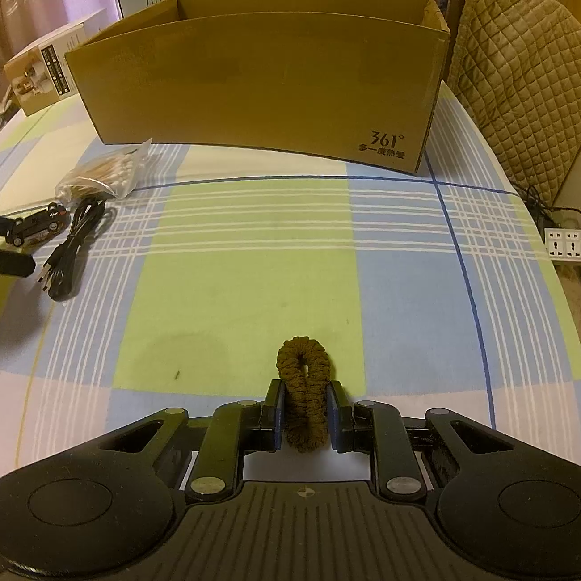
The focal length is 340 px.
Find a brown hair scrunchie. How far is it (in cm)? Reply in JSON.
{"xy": [305, 394], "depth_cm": 14.1}
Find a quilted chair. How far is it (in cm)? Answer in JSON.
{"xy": [524, 89], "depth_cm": 45.8}
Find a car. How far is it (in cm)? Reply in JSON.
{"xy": [41, 224], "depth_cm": 22.4}
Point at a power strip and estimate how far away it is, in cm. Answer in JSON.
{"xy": [568, 245], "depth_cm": 53.8}
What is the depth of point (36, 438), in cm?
15.4
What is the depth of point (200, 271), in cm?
21.4
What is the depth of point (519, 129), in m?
0.540
